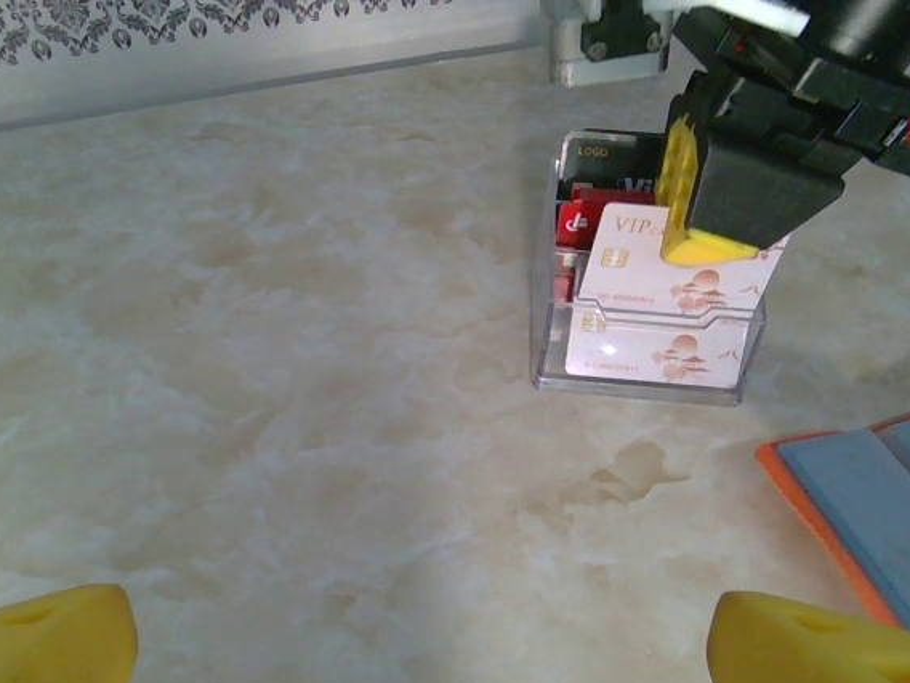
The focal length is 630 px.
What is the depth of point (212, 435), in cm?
31.1
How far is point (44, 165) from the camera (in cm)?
45.8
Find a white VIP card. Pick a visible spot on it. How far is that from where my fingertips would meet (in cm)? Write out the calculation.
Where the fingertips would meet: at (420, 620), depth: about 9.4 cm
White VIP card: at (627, 276), depth: about 29.9 cm
Ahead = object depth - fingertip depth = 29.9 - 9.4 = 20.5 cm
Right of the fingertips: about 10.0 cm
Down from the fingertips: about -8.8 cm
Total distance = sqrt(ahead^2 + right^2 + down^2) = sqrt(20.5^2 + 10.0^2 + (-8.8)^2) = 24.4 cm
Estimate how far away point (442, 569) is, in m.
0.27
